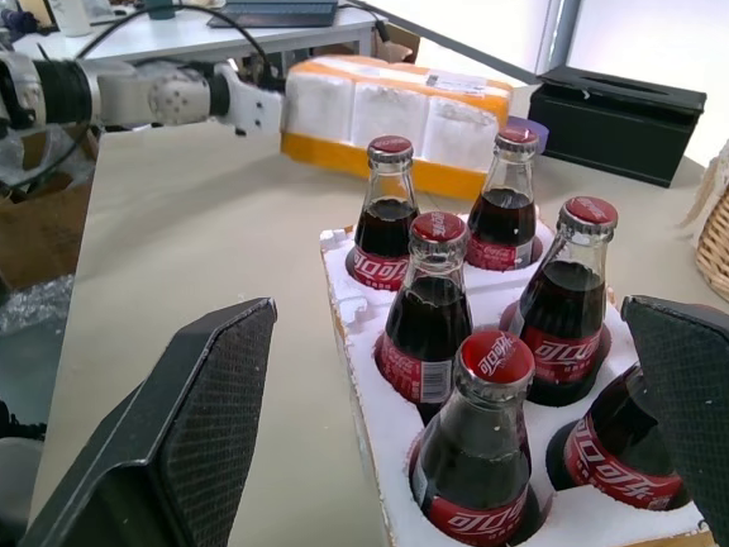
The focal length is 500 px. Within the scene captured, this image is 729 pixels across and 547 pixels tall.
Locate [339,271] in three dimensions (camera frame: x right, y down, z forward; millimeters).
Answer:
(-17, -1, 353)

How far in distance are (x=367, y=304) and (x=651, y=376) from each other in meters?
0.243

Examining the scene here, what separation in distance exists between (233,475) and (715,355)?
75mm

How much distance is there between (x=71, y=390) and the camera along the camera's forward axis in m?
0.390

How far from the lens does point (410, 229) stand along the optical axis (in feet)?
0.789

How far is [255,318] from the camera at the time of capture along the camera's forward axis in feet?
0.297

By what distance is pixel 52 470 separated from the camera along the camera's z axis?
1.107 ft

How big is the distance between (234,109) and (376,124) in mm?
156

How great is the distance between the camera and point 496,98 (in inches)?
20.39

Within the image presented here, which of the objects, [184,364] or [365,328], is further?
[365,328]

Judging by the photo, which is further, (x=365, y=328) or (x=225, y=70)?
(x=225, y=70)

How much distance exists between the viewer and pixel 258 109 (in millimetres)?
549

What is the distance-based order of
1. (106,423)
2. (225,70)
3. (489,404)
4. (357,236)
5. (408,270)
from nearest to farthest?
(106,423) → (489,404) → (408,270) → (357,236) → (225,70)

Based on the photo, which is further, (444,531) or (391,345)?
(391,345)

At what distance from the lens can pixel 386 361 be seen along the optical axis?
0.285 meters

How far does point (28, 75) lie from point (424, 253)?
386mm

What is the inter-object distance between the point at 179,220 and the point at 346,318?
33.2cm

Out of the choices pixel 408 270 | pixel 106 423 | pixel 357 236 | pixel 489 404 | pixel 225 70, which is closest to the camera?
pixel 106 423

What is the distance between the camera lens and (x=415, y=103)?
1.713 ft

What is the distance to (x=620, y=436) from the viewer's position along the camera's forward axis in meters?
0.210

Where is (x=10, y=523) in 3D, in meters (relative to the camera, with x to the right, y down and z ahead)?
(-0.312, 0.220, 0.435)

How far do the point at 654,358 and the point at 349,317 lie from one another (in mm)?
229

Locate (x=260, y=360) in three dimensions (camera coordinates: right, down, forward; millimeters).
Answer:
(-19, 16, 93)
